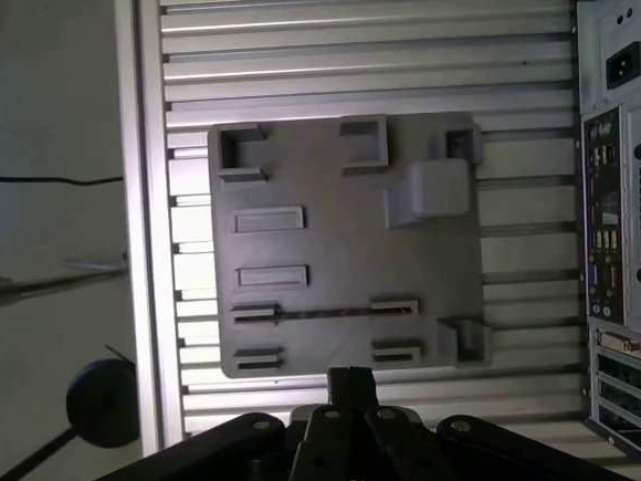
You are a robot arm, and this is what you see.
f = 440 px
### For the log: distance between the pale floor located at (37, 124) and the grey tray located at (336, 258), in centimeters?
116.8

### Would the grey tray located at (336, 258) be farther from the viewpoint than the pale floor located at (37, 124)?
No.

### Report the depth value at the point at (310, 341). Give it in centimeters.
35.4

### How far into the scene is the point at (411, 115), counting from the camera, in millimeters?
359

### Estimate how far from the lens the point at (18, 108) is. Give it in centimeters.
116.3

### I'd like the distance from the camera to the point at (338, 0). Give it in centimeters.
36.2

